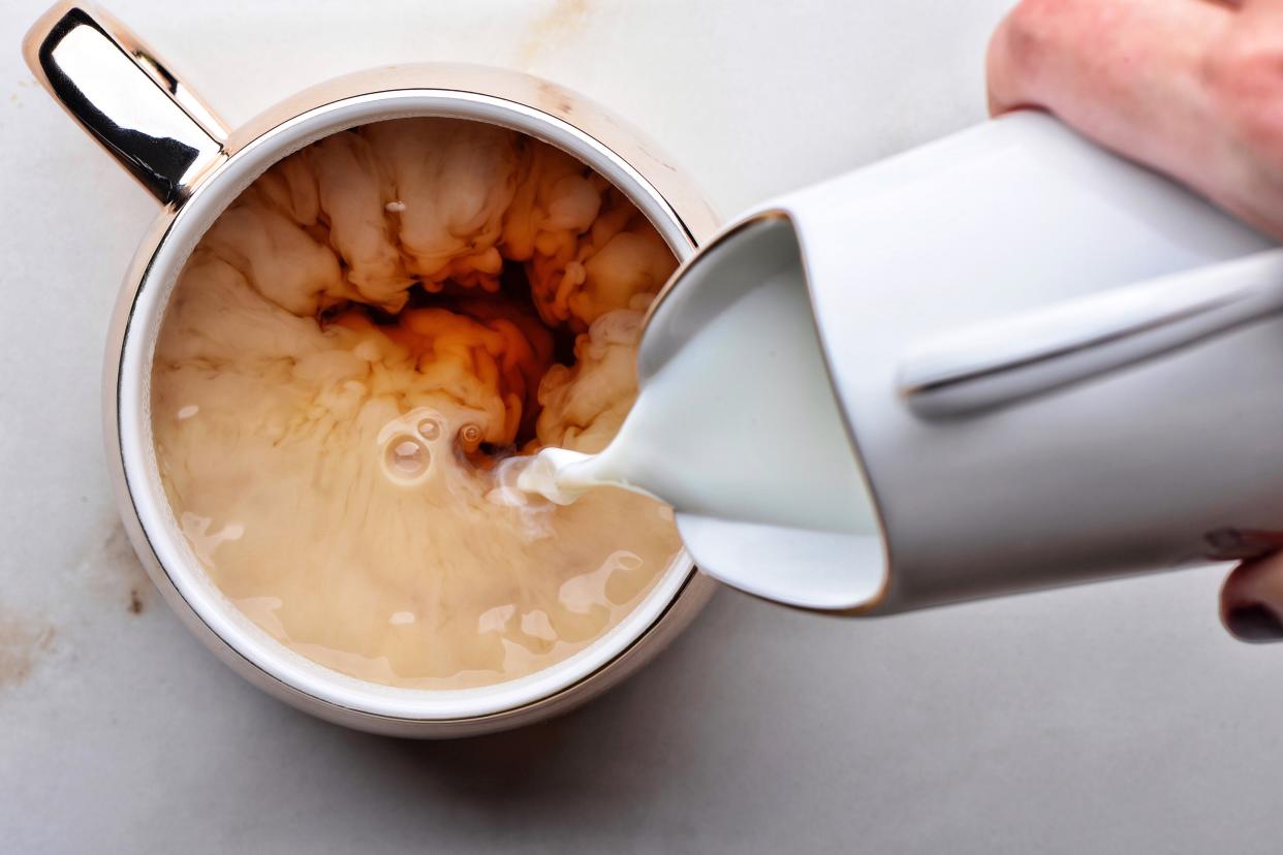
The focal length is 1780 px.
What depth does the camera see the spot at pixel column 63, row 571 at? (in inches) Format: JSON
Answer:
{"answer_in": 11.3}
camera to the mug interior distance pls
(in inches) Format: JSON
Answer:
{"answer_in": 9.5}
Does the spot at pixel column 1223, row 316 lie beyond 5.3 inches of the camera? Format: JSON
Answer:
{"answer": true}
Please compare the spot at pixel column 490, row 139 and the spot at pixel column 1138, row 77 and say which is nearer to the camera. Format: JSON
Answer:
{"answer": "spot at pixel column 1138, row 77"}
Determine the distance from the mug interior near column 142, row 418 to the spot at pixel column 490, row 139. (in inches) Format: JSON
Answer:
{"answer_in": 2.5}
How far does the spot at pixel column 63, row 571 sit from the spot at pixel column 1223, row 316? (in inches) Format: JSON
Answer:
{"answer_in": 7.6}
